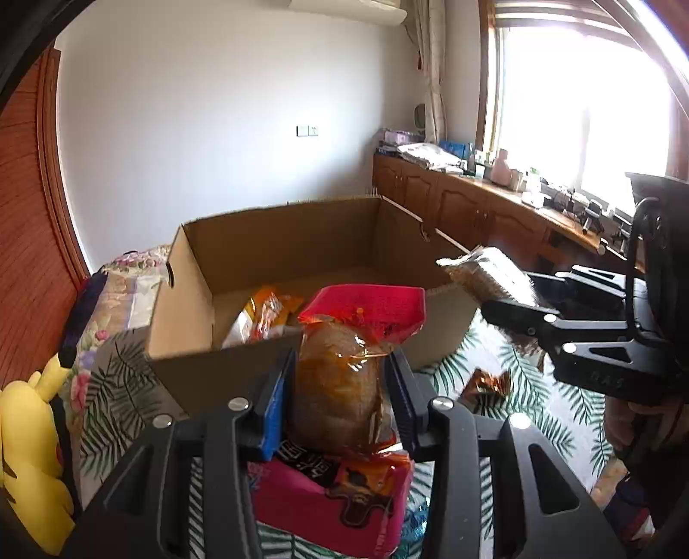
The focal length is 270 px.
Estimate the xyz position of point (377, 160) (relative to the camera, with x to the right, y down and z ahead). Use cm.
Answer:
(28.9, -104.7, 202.6)

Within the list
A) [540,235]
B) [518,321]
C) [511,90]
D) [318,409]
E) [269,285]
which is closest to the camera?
[318,409]

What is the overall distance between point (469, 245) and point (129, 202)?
230.7 cm

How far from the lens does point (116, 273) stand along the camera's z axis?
2.592 feet

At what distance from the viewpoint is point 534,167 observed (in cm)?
113.6

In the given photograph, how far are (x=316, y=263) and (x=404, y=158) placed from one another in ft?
5.410

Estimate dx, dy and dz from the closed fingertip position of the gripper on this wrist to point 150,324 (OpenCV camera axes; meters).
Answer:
(-0.141, -0.006, 0.026)

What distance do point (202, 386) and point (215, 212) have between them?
191.0 cm

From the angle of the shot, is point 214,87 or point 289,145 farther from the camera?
point 289,145

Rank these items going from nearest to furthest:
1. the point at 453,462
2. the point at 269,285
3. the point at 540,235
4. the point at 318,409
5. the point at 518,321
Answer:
the point at 453,462, the point at 318,409, the point at 518,321, the point at 269,285, the point at 540,235

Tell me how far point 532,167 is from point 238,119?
74.97 inches

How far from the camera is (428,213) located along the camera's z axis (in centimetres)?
169.8

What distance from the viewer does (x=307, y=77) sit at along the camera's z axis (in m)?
1.465

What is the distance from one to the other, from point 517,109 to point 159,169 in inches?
98.92

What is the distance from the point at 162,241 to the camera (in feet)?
5.408

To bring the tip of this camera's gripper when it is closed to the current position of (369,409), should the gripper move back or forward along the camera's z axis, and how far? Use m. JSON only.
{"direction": "back", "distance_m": 0.039}

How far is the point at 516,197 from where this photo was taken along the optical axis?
3.857 feet

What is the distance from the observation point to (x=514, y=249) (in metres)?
1.157

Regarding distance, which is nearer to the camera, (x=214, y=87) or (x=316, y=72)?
(x=214, y=87)

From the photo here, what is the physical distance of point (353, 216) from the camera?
1.311 feet

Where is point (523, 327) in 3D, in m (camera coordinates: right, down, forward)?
(0.107, 0.025, 0.129)

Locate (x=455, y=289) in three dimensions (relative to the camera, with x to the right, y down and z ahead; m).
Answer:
(0.097, 0.003, 0.213)

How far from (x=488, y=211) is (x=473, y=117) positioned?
2.801 feet

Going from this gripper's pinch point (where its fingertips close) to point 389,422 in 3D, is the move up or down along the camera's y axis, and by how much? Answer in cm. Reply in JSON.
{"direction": "down", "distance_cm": 1.9}

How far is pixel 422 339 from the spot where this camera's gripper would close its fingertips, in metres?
0.136

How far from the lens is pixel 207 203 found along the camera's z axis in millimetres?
1687

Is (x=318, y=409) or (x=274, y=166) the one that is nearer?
(x=318, y=409)
